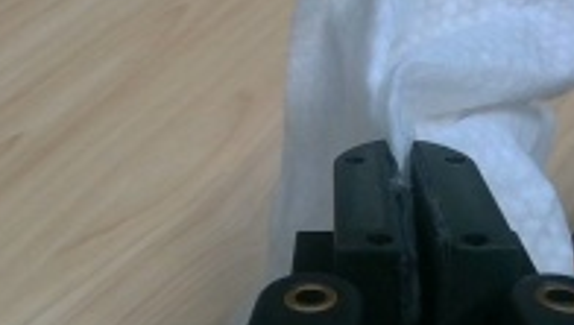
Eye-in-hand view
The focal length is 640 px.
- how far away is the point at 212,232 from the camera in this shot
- Somewhere near 237 millimetres.
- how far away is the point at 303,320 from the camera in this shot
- Somewhere near 68 millimetres.
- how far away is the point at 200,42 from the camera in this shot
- Somewhere near 296 millimetres.
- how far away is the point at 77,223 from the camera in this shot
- Somewhere near 243 millimetres.
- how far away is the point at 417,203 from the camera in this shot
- Somewhere near 96 millimetres.
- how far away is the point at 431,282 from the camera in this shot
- Somewhere near 81 millimetres.
